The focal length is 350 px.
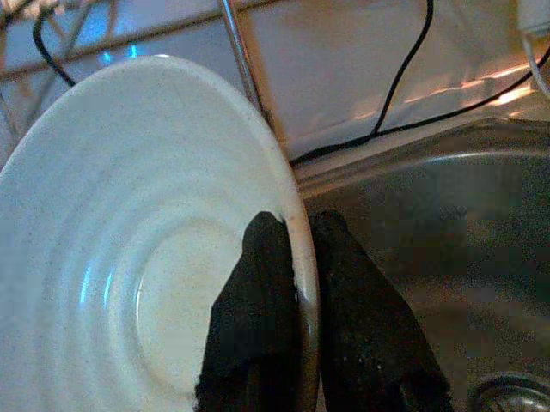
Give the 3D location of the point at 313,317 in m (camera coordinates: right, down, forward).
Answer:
(0.007, 0.022, 0.065)

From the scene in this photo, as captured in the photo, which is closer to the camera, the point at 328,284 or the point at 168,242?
the point at 328,284

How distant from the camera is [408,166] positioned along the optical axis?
38.4 centimetres

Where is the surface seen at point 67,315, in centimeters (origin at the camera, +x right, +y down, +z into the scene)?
(-9.6, 5.2, 15.6)

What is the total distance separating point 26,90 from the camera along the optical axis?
36.1 cm

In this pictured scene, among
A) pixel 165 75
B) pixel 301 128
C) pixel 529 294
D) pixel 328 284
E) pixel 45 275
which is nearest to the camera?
pixel 328 284

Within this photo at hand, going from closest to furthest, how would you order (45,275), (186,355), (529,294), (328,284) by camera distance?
(328,284), (186,355), (45,275), (529,294)

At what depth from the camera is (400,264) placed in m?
0.408

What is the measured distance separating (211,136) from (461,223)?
1.136 ft

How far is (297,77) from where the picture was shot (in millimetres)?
431

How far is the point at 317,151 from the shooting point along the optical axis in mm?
453

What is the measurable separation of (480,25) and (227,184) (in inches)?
19.51

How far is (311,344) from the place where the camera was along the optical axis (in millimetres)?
64

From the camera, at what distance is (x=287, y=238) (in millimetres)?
75

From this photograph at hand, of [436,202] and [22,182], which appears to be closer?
[22,182]

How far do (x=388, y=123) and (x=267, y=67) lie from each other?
0.180 meters

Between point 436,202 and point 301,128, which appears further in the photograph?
point 301,128

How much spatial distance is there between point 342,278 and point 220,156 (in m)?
0.072

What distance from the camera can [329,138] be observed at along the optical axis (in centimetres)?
46.1

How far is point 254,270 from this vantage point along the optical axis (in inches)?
2.64

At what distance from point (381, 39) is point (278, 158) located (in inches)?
16.87

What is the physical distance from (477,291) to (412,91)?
0.270 metres

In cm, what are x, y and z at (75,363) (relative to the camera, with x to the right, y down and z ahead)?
(-8.8, 7.1, 14.9)
